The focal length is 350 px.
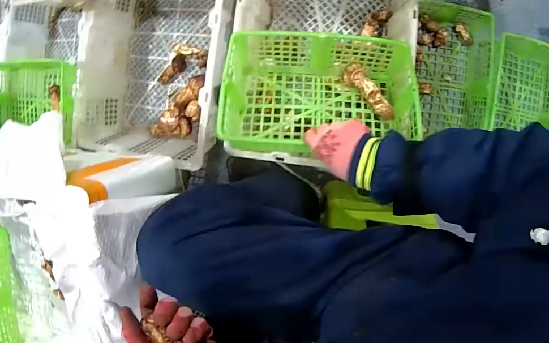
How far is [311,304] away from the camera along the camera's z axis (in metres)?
0.393

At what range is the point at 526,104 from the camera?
2.316ft

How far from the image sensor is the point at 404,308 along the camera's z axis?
0.860ft

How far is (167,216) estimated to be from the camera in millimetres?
437

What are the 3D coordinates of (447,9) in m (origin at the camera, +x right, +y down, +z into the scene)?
(0.367, -0.329, 0.607)

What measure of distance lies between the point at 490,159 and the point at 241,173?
59.3cm

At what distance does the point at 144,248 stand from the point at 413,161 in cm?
35.7

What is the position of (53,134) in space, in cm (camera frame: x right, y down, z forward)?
(-34.3, -4.9, 46.2)

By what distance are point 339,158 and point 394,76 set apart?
297 millimetres

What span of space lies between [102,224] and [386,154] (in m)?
0.404

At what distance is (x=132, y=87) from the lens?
2.838 ft

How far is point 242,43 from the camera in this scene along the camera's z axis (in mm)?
626

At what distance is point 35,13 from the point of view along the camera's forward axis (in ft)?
2.675

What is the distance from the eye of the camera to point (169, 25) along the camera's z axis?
0.815m

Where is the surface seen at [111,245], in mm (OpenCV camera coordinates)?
(-243, 116, 477)

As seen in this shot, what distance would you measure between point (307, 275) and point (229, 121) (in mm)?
358

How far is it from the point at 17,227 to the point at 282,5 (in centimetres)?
78.7

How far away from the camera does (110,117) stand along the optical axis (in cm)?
85.5
